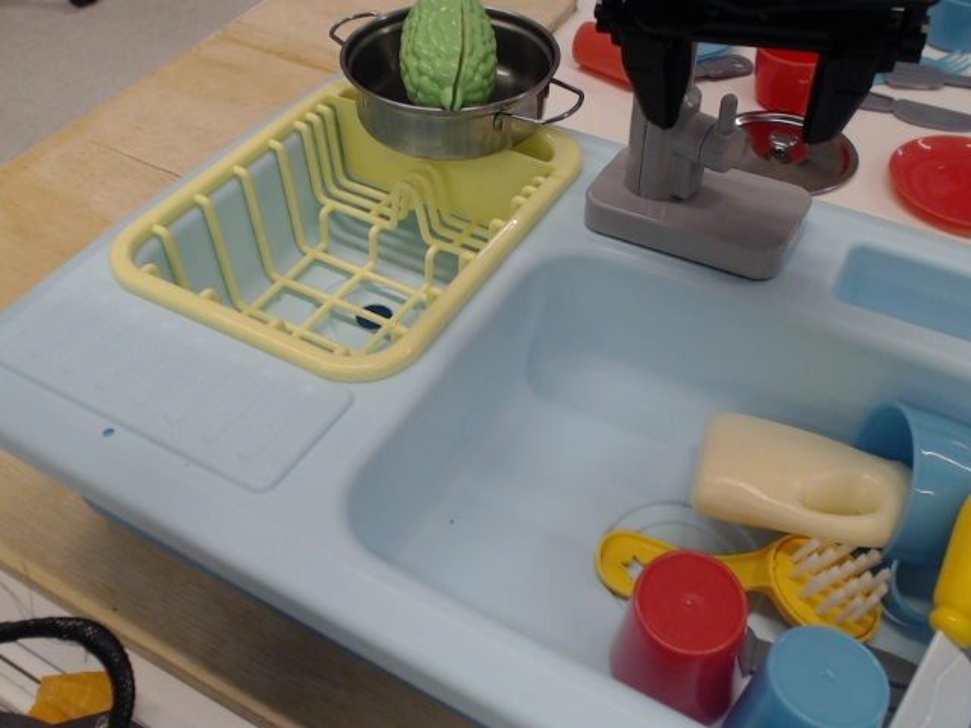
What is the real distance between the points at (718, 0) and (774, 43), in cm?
3.0
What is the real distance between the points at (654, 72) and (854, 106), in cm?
6.5
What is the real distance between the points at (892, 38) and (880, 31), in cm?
0.6
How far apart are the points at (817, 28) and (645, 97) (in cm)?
6.2
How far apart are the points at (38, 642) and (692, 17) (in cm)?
28.0
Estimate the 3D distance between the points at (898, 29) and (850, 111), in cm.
2.9
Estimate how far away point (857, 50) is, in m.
0.275
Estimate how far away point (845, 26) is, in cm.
28.2
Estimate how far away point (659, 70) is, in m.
0.307
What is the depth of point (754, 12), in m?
0.272
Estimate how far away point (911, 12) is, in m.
0.269
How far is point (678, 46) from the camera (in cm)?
31.8
